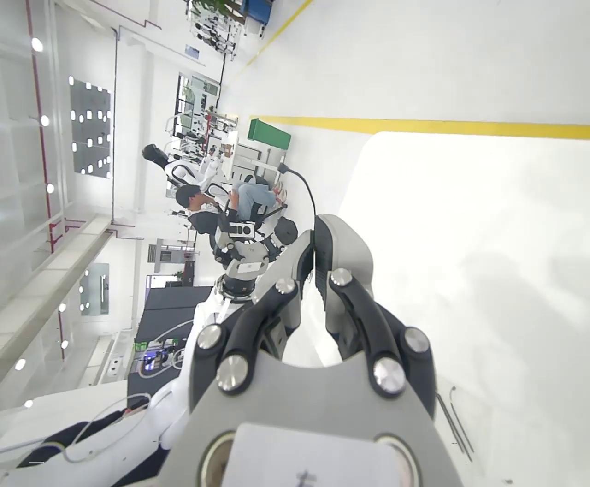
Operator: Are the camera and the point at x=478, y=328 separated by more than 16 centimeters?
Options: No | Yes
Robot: Yes
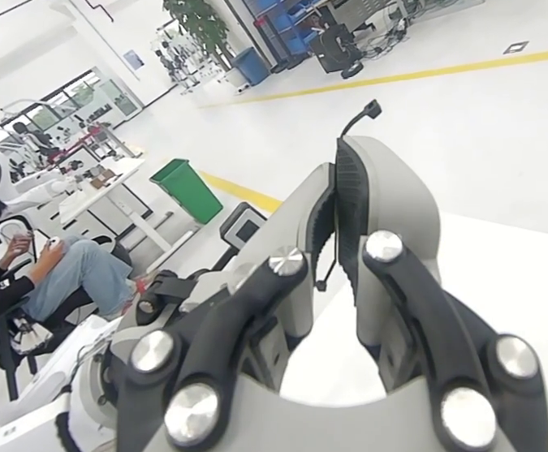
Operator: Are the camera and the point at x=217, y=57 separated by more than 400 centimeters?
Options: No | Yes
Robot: Yes
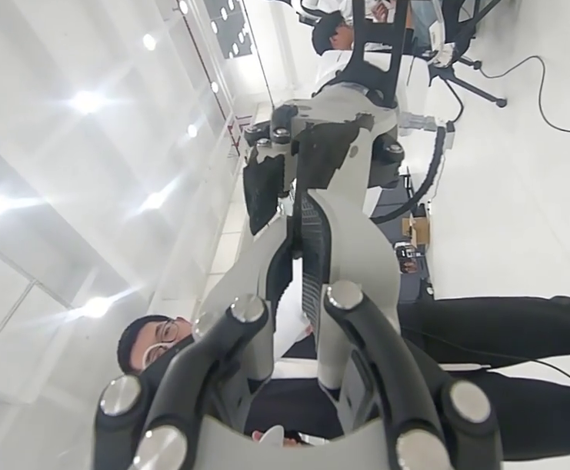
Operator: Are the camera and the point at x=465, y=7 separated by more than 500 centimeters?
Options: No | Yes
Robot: No
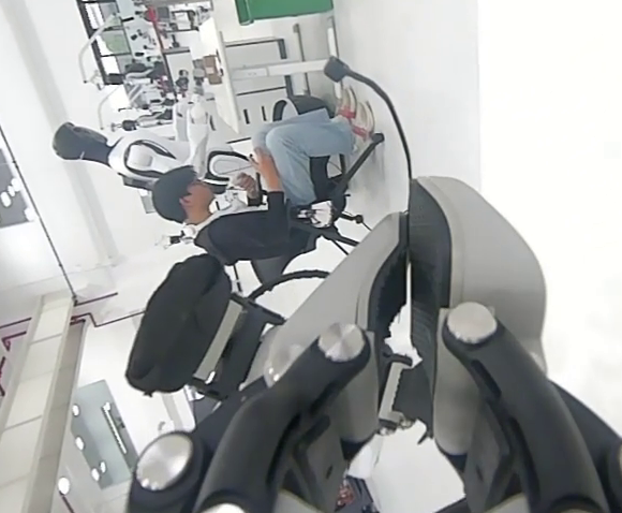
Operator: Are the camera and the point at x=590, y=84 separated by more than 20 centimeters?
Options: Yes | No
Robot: Yes
